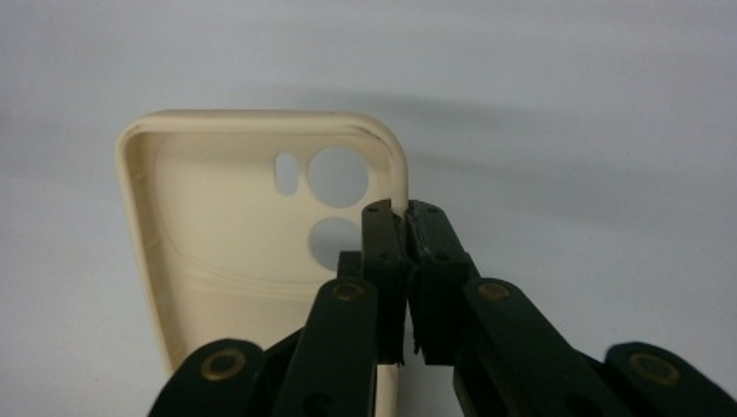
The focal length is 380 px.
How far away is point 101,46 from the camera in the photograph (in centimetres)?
23.7

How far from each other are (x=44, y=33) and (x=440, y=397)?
0.331 m

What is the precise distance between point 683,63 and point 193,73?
0.244 m

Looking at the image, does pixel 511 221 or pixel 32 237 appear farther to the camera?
pixel 32 237

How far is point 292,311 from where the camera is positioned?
4.30 inches

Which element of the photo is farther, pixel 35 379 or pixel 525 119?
pixel 35 379

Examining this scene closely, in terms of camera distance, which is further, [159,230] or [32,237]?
[32,237]

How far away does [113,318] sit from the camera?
22.5cm

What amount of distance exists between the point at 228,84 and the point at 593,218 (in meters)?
0.199

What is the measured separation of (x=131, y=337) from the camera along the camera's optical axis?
0.726 feet

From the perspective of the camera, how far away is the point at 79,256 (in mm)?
234

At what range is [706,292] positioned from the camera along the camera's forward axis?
15.4 cm

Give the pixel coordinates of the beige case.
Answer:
[226,252]

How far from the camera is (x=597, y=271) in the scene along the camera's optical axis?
164 millimetres

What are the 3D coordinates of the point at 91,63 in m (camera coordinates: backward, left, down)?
(-0.239, 0.176, -0.093)

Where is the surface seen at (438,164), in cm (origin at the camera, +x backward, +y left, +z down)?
(-18.2, -3.5, -2.2)

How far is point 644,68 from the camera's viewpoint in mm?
163

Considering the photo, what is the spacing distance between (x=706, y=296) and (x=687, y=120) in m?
0.073
